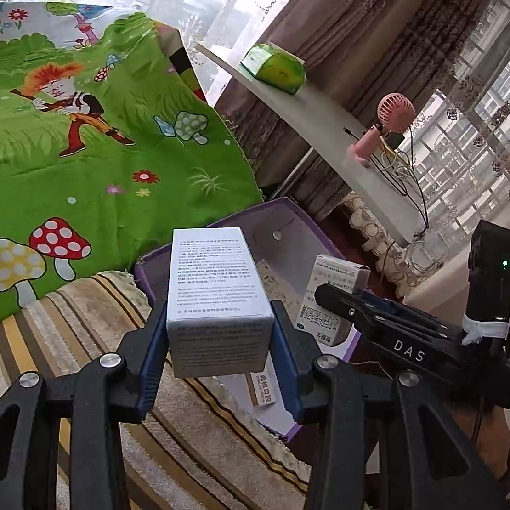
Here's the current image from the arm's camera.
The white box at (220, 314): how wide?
0.040 m

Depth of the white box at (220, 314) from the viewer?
0.103 m

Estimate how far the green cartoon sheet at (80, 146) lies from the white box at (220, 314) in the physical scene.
0.329 m

